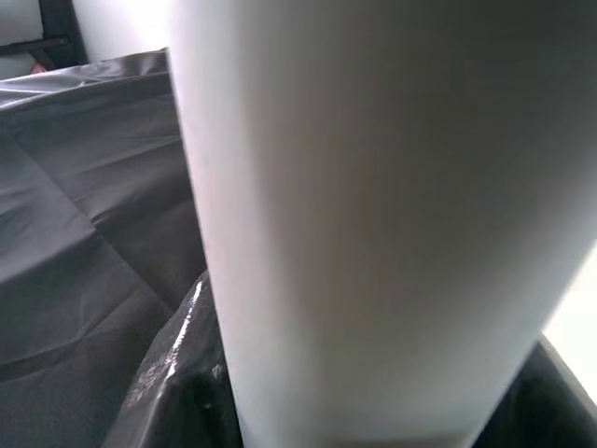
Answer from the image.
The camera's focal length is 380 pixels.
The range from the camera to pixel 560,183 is five centimetres.
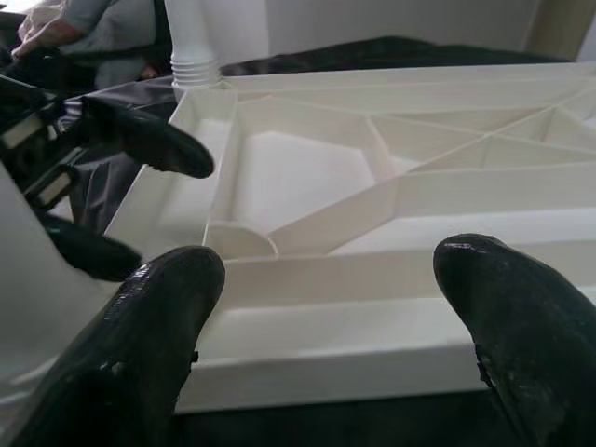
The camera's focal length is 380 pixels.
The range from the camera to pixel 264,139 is thirty-three centimetres.
